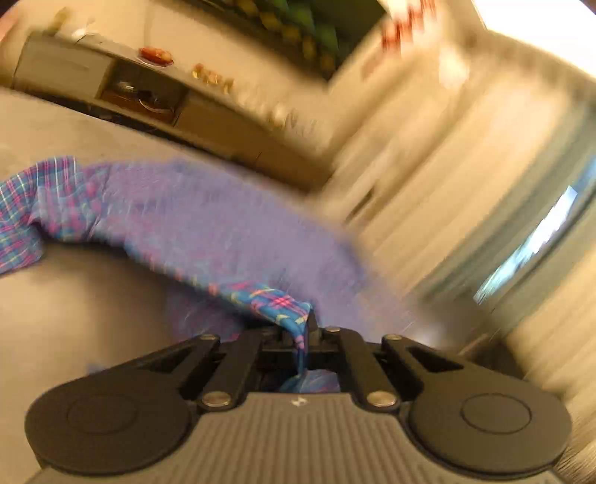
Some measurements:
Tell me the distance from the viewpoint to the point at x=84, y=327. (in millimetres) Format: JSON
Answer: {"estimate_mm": 171}
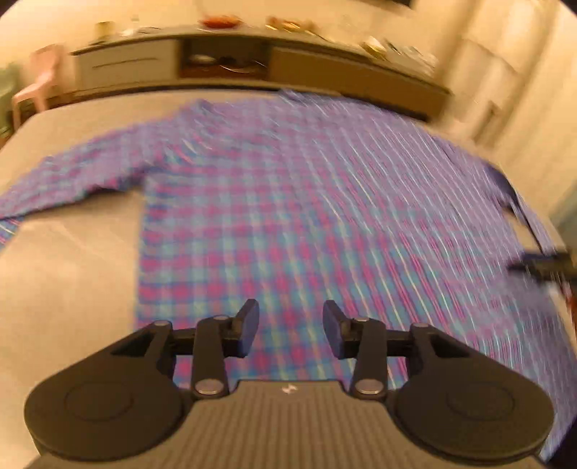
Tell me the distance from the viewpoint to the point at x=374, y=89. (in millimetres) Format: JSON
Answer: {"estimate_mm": 1349}
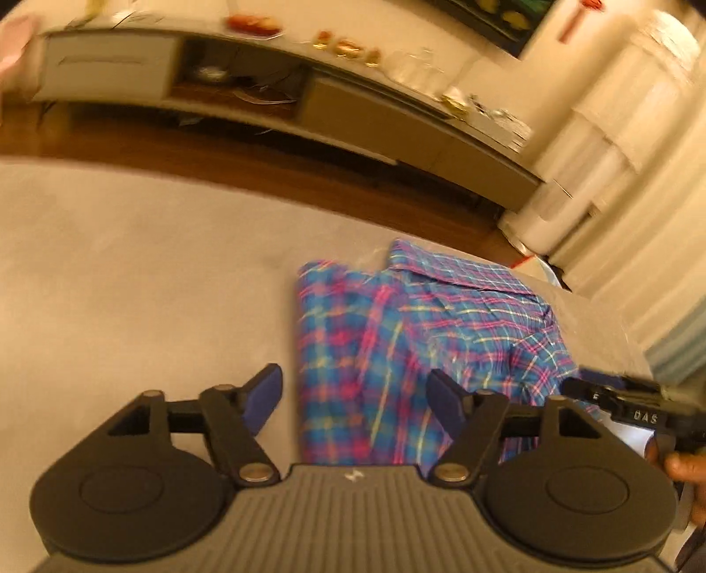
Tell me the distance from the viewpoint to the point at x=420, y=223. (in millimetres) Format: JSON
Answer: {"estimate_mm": 1391}
